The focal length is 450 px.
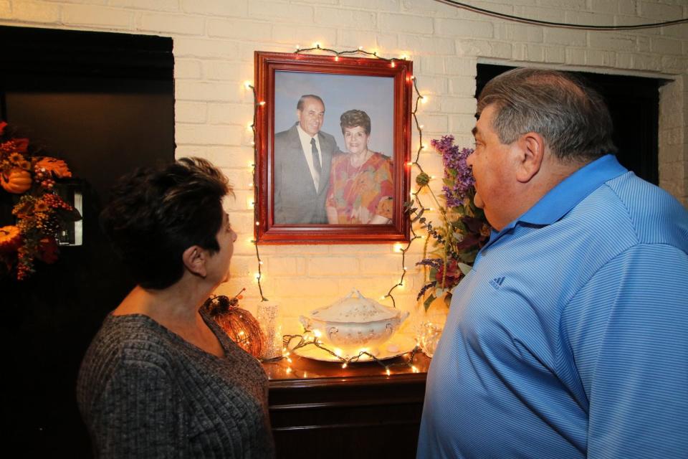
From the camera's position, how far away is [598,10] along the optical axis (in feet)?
7.11

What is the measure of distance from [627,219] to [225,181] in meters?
0.93

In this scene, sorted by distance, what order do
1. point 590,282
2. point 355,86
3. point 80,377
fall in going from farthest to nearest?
point 355,86 → point 80,377 → point 590,282

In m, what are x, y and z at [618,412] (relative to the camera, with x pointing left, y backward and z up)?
(-0.45, -0.74, -0.30)

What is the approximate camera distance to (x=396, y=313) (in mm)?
1701

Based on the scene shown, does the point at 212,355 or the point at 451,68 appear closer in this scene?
the point at 212,355

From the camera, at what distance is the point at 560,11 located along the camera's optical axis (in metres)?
2.13

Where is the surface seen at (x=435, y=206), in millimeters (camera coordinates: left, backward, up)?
(-413, -2041, 102)

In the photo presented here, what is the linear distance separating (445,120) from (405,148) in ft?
0.77

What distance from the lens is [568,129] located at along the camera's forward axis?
0.99 m

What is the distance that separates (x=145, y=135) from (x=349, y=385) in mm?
1394

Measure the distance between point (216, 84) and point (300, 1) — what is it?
50 centimetres

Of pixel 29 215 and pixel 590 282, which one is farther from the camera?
pixel 29 215

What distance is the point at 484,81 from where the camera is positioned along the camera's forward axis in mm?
2160

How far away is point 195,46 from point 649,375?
1.84 m

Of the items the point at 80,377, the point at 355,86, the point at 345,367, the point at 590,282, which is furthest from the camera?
the point at 355,86

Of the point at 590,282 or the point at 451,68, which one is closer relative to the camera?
the point at 590,282

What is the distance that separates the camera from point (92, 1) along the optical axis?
70.0 inches

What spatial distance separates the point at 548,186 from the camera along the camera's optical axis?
104 cm

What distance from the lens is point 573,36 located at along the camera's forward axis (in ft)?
7.06

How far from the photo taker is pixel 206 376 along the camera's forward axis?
1.05m

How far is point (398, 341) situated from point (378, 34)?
133 centimetres

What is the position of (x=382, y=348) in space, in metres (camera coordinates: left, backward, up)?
(-0.15, -1.78, -0.47)
